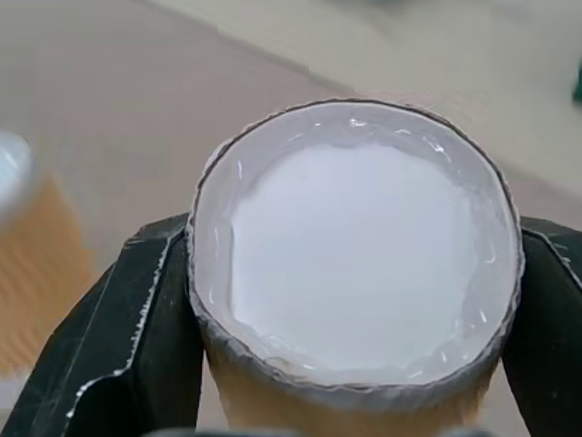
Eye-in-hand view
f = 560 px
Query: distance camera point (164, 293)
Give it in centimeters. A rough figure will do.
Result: 7
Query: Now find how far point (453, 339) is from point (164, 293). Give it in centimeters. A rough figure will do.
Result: 4
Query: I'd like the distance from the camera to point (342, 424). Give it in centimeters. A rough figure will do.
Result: 7
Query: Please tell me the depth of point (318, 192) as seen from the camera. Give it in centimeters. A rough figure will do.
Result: 9
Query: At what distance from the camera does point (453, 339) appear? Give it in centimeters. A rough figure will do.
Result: 7
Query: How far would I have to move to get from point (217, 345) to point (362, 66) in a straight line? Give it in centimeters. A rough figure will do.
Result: 32
